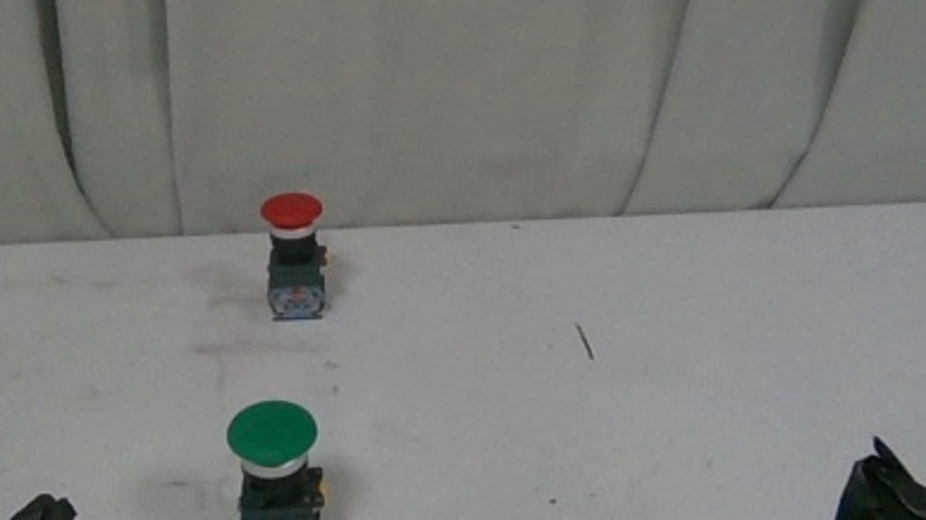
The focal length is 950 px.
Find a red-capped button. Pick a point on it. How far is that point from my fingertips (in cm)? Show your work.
Where the fingertips would meet: pixel (418, 499), depth ≈ 10.0 cm
Red-capped button: pixel (289, 213), depth ≈ 58.0 cm
Forward = object depth − fingertip depth = 58.0 − 10.0 = 48.0 cm
Right of the fingertips ≈ -4.0 cm
Down from the fingertips ≈ -6.7 cm
Straight-line distance = √(forward² + right² + down²) = √(48.0² + (-4.0)² + (-6.7)²) = 48.6 cm
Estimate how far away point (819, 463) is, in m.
0.48
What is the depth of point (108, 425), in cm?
52.6
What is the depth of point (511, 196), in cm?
69.8
